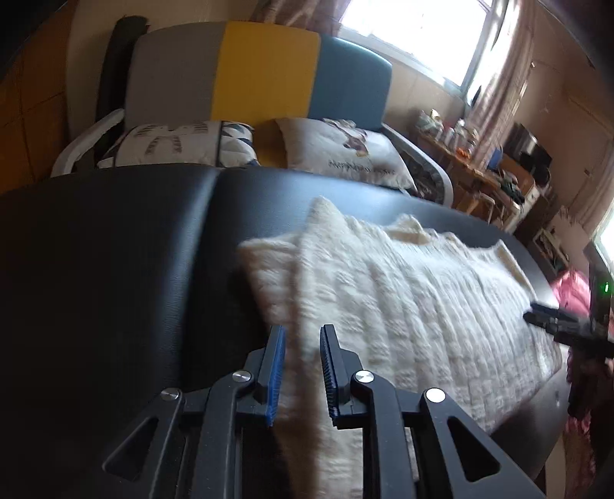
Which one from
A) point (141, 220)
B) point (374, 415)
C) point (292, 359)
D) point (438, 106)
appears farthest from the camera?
point (438, 106)

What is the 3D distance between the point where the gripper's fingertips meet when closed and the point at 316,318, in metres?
0.014

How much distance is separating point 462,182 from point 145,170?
1525 millimetres

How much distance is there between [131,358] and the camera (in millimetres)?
133

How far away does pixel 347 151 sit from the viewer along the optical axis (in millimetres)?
739

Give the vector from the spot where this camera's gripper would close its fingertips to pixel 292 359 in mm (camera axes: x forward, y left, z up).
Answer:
(-6, 5, -16)

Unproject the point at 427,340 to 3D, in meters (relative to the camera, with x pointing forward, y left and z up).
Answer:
(0.144, -0.088, -0.051)

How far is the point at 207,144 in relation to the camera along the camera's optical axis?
570mm

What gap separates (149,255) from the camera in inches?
7.72

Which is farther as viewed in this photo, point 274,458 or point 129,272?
point 129,272

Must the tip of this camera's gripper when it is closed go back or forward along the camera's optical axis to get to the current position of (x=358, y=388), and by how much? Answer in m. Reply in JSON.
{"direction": "back", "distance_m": 0.056}

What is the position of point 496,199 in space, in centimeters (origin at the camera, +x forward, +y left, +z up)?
(125.9, -144.8, 51.2)

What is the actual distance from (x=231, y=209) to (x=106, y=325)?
18.9 cm

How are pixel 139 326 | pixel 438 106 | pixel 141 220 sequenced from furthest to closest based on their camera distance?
1. pixel 438 106
2. pixel 141 220
3. pixel 139 326

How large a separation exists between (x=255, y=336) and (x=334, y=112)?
97.7 centimetres

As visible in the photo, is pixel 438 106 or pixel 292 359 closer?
pixel 292 359

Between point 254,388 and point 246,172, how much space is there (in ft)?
1.052

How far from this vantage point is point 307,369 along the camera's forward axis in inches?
4.60

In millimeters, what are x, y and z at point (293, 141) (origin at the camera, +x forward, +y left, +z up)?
(726, 28, 435)

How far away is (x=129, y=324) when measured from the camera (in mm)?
150

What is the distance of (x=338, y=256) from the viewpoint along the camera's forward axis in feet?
0.605

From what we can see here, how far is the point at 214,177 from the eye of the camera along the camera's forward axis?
1.003 ft

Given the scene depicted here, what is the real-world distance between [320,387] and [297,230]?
0.614 feet

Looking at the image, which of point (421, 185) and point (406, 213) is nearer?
point (406, 213)

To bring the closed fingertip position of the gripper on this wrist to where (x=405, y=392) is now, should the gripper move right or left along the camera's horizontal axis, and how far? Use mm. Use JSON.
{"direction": "right", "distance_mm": 39}

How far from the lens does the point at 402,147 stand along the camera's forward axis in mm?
845

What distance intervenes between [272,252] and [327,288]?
2.03 inches
